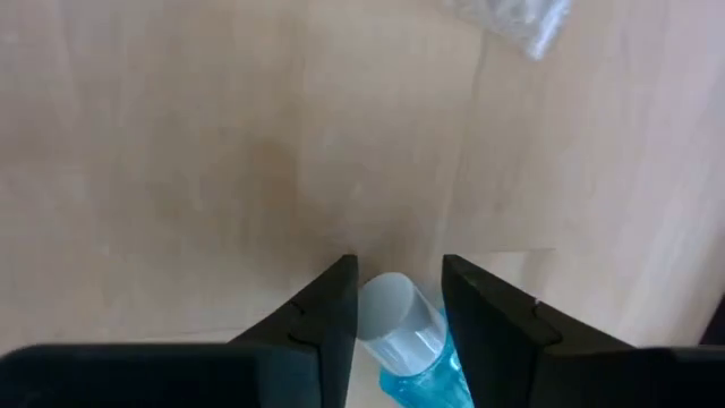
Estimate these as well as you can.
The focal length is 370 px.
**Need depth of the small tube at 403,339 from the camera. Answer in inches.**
3.9 inches.

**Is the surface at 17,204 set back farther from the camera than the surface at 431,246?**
No.

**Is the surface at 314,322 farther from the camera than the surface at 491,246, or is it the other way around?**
The surface at 491,246.

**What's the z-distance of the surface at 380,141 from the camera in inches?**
3.6 inches.

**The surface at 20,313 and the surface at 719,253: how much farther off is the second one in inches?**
3.2 inches.

